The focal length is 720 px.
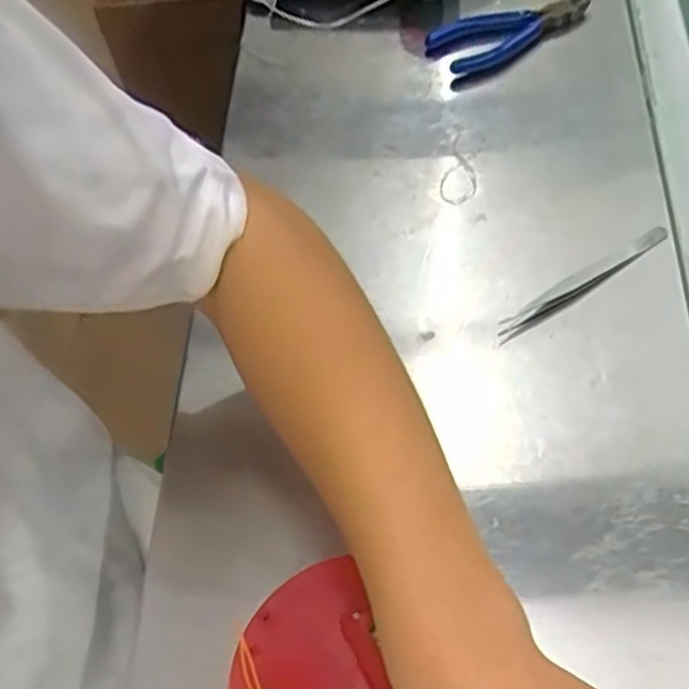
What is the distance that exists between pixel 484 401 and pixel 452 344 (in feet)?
0.146

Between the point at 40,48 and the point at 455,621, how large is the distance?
242mm

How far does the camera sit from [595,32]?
0.589 meters

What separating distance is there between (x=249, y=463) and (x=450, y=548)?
9.76 inches

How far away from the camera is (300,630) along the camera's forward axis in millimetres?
331

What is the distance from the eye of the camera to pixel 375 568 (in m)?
0.248

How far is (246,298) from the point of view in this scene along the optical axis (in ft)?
1.052

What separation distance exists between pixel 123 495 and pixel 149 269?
24.7cm

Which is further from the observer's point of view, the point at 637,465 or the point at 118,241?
the point at 637,465

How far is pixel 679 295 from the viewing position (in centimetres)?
42.6

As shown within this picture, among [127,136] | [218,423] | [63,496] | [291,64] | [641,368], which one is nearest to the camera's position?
[127,136]

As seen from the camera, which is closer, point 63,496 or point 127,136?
point 127,136

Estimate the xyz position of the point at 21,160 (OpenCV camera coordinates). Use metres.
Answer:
(-0.105, -0.056, 0.271)

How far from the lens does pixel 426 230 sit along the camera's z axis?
19.14 inches

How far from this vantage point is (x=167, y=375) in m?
1.009

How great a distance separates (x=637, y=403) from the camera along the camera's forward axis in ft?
1.264

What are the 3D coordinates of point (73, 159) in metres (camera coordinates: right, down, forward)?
(-0.092, -0.059, 0.281)

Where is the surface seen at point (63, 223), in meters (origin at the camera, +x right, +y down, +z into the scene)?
(-0.099, -0.038, 0.287)

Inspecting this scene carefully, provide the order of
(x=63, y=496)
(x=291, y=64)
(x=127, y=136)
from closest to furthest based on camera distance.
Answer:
(x=127, y=136) < (x=63, y=496) < (x=291, y=64)

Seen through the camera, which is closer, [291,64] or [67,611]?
[67,611]

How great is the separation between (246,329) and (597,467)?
0.193 meters

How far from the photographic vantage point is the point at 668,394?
0.385 metres

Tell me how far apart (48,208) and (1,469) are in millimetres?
186
